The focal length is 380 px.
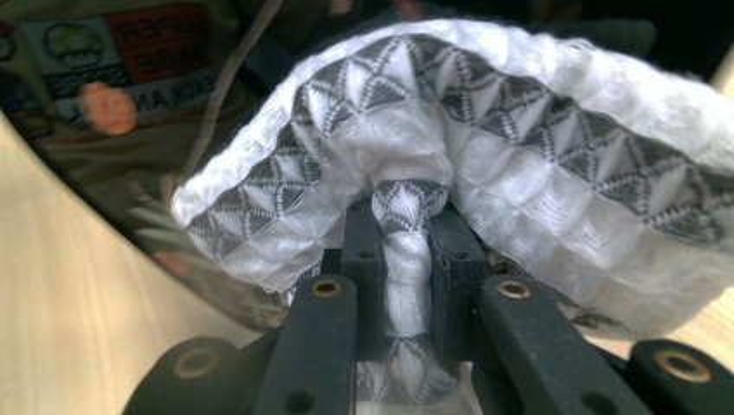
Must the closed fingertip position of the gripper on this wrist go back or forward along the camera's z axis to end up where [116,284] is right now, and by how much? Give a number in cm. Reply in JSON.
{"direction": "forward", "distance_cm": 9.1}

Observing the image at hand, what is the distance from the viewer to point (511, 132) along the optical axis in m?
0.08

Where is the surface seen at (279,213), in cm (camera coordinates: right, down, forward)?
(-2.2, 0.2, 9.4)

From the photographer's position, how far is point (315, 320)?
6.1cm

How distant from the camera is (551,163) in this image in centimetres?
8.1

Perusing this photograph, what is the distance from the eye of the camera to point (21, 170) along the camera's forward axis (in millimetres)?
275

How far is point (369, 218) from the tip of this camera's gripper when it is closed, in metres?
0.02

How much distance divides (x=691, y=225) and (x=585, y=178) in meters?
0.02

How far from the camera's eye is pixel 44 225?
0.776 ft

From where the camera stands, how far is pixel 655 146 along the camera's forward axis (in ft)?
0.24

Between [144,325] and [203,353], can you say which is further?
[144,325]

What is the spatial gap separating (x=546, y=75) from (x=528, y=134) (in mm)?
12

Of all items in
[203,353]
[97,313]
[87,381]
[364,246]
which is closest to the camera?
[203,353]

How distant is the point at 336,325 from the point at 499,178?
51 millimetres

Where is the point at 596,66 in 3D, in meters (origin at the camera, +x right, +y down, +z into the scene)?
(0.046, -0.028, 0.075)

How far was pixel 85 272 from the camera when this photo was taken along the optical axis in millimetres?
210

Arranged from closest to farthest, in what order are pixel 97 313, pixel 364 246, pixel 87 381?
pixel 364 246, pixel 87 381, pixel 97 313

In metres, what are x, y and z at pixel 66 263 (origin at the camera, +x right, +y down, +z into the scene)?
(-0.173, 0.033, 0.215)

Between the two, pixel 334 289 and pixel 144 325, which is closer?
pixel 334 289

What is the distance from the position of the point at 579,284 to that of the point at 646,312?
1.5 cm

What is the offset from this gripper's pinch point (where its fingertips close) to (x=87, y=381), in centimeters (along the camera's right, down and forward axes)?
(-13.7, 7.4, 5.9)

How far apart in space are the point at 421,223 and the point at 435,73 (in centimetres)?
3.3

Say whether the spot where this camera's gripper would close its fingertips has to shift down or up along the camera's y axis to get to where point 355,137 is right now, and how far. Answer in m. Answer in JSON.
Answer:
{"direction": "up", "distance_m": 0.022}

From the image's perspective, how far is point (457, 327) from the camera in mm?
77

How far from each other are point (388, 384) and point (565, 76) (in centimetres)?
7.5

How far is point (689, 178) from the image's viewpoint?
0.233 feet
